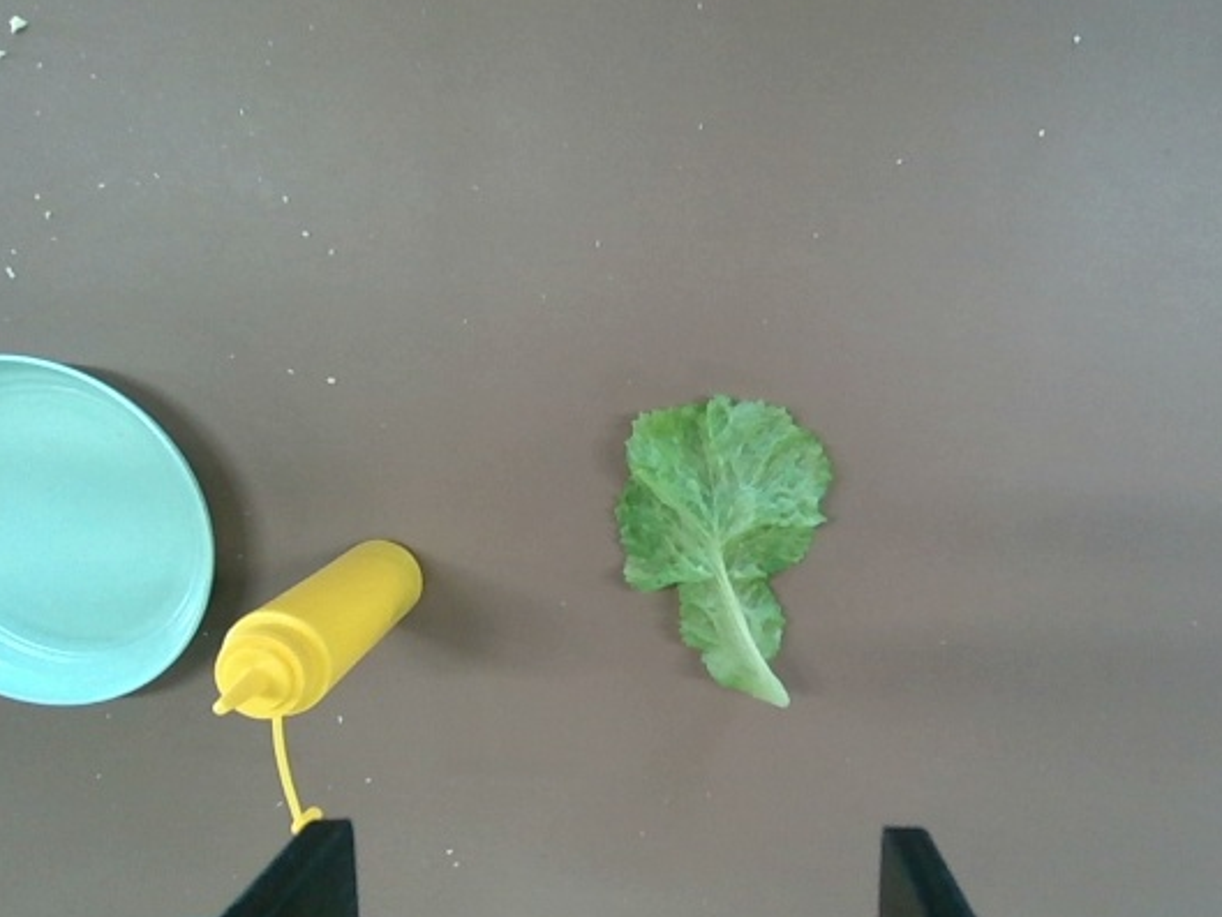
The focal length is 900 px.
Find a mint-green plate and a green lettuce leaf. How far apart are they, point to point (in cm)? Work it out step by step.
Mint-green plate: at (75, 527), depth: about 50.9 cm
Green lettuce leaf: at (728, 476), depth: about 47.9 cm
Difference in the image plane: about 37.5 cm
Depth difference = 50.9 - 47.9 = 3.0 cm
Straight-line distance = sqrt(difference in the image plane^2 + depth difference^2) = sqrt(37.5^2 + 3.0^2) = 37.6 cm
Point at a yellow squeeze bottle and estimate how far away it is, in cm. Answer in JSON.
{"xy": [292, 650], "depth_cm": 36.8}
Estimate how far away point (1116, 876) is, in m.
0.551
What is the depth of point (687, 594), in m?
0.494
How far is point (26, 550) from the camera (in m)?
0.514
